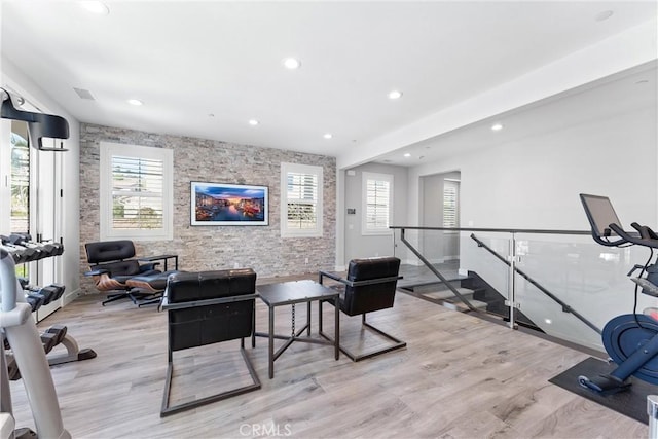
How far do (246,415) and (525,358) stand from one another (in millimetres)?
2520

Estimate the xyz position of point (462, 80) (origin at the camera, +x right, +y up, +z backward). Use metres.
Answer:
(1.47, 1.53, -3.09)

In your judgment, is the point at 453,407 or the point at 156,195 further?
the point at 156,195

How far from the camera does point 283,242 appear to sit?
6.35m

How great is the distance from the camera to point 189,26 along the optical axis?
2.27 metres

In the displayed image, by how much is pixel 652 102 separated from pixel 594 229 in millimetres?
3210

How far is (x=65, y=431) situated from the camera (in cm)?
142

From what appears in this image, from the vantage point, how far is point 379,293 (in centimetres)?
294

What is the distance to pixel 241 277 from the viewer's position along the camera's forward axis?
2244mm

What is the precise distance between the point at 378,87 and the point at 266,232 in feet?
12.9

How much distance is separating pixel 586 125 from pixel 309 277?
560cm

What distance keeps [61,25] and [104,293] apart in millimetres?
4193

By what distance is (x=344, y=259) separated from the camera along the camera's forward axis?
7.08 metres

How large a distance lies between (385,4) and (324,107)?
1937 millimetres

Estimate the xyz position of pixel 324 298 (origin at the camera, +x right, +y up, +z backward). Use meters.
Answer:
(-0.04, -0.72, -2.55)

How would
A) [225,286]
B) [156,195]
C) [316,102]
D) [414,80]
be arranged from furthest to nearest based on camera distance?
[156,195] > [316,102] > [414,80] > [225,286]

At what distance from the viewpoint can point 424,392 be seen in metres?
2.12

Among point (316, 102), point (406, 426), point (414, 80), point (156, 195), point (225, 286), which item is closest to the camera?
point (406, 426)

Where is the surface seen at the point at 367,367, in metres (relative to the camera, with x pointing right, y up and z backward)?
(0.34, -1.31, -2.47)

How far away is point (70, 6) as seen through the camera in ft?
6.79

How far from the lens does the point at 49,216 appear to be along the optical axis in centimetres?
383

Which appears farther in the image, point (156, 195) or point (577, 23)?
point (156, 195)

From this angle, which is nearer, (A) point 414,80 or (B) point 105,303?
(A) point 414,80
